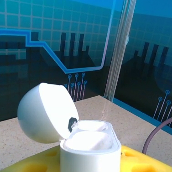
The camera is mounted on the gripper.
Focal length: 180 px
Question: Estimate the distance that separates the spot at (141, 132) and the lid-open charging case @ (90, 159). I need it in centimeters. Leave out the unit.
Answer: 64.7

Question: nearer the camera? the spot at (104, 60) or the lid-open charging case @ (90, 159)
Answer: lid-open charging case @ (90, 159)

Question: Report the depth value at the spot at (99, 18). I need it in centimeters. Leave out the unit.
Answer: 72.4

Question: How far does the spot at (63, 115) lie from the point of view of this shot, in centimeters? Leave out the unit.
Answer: 7.5

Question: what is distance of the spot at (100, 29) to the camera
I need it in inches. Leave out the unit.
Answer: 29.4

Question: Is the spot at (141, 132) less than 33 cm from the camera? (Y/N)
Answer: N

